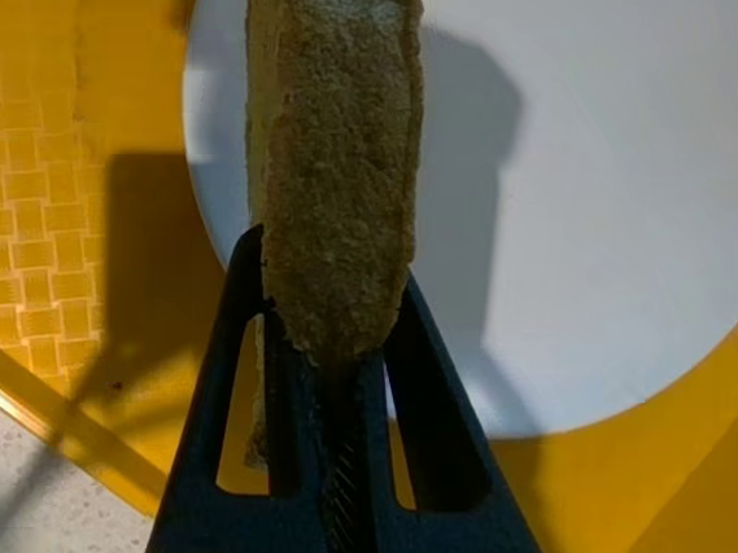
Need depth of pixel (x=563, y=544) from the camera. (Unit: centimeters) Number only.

30.7

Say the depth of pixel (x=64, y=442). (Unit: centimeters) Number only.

23.4

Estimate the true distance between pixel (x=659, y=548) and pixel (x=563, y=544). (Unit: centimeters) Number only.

3.3

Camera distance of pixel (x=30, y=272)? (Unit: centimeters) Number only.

23.4

